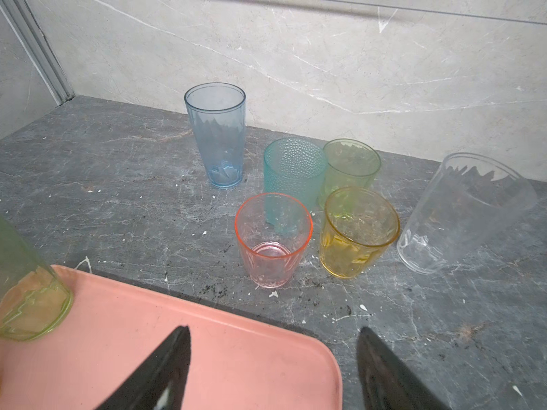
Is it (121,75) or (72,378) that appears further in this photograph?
(121,75)

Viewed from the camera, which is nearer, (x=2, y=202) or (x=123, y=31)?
(x=2, y=202)

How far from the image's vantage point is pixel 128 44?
50.6 cm

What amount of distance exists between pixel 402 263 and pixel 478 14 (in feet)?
1.23

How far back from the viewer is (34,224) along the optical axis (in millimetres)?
336

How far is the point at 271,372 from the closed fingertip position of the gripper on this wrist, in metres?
0.18

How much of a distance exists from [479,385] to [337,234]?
0.21 metres

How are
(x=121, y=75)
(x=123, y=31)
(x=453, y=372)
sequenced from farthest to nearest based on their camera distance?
(x=121, y=75), (x=123, y=31), (x=453, y=372)

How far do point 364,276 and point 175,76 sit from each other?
1.806 ft

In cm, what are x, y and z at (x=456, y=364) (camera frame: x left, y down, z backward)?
(-20.0, 16.3, -25.0)

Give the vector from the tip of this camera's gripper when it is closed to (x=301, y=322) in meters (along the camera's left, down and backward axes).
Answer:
(-0.034, 0.079, -0.175)

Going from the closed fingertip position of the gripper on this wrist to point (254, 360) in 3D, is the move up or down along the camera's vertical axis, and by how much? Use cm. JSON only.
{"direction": "down", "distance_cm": 10.2}

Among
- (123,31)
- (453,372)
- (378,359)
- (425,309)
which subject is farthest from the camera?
(123,31)

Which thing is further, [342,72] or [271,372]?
[342,72]

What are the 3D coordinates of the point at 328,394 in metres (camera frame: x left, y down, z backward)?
(-0.053, 0.174, -0.224)

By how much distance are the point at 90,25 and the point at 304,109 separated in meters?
0.49

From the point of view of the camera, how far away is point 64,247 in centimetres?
31.5

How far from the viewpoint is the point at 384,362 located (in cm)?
7.1

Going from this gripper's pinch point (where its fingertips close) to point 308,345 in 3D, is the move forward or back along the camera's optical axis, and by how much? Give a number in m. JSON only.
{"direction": "forward", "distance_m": 0.154}

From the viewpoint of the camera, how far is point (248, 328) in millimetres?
258

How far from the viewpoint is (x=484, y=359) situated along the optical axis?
0.835ft

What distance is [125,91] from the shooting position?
23.10 inches

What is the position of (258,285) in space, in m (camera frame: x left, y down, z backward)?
(0.020, 0.097, -0.295)

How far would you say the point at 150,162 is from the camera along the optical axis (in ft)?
1.43

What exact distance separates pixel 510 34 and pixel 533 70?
74 mm

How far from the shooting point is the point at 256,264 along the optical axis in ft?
0.78

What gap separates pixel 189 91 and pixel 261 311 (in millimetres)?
293
